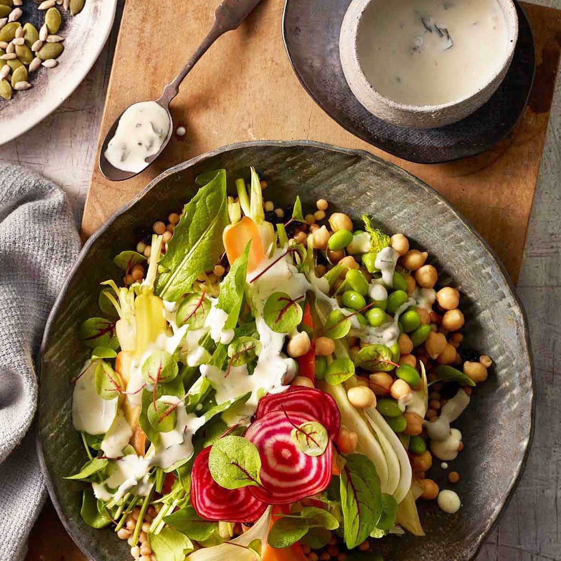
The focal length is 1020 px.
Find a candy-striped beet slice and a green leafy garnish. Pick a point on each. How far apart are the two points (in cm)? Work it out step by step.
Candy-striped beet slice: at (286, 461), depth ≈ 44.4 cm
Green leafy garnish: at (194, 240), depth ≈ 48.0 cm
Offset in the image plane ≈ 10.6 cm
Depth offset = 48.0 - 44.4 = 3.6 cm
Distance = √(offset in the image plane² + depth offset²) = √(10.6² + 3.6²) = 11.2 cm
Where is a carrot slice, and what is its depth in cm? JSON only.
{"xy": [241, 241], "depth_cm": 47.1}
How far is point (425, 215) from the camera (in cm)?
49.2
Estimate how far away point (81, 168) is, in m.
0.573
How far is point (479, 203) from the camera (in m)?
0.522
